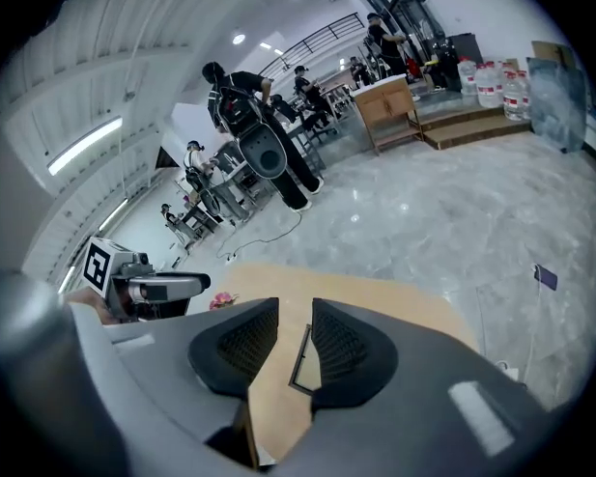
**Determine whether pixel (204, 197) or pixel (250, 182) is closer to the camera. Tell me briefly.**
The closer one is pixel (204, 197).

**Range to pixel (306, 96)? Tell me briefly.**
Somewhere near 2.38 meters.

**I want to know how far pixel (373, 145) is from the camera. Tell me briefly.**
Approximately 1.69 meters.

**Depth of pixel (324, 160) from the viewer? Tell me briefly.**
It's 2.07 meters away.

**is the camera less than 0.4 meters away from pixel (390, 307)
Write 1 for yes and 0 for no.**
1

**how far away is pixel (188, 245) from the camera in this shot
Tell me briefly.**
I'd say 4.85 meters.

